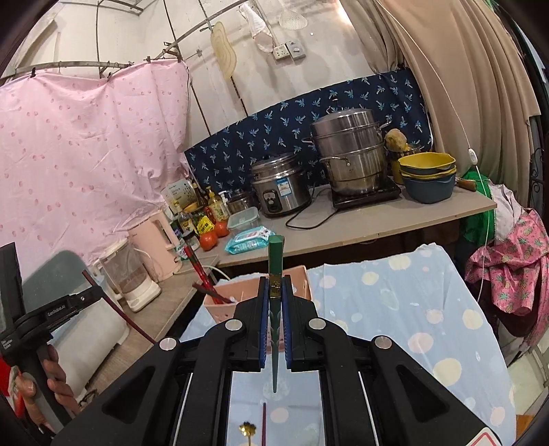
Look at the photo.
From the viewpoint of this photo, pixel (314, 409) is 9 inches away.
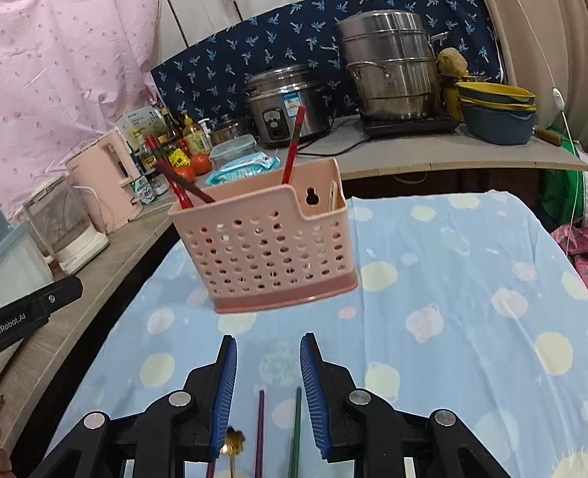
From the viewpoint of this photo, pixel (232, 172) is 28 inches away.
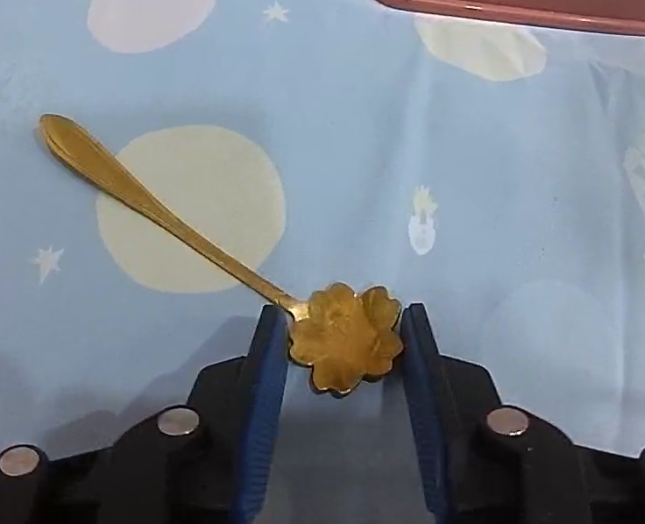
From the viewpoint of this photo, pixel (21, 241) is 5 inches away.
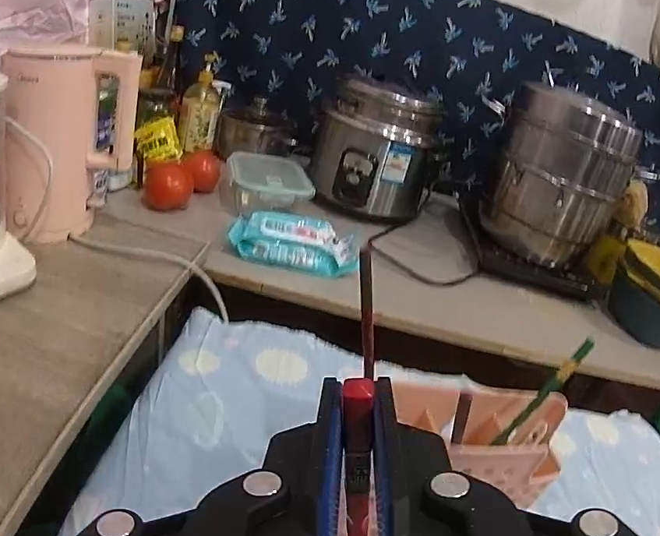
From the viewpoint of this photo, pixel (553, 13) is 40 inches away.
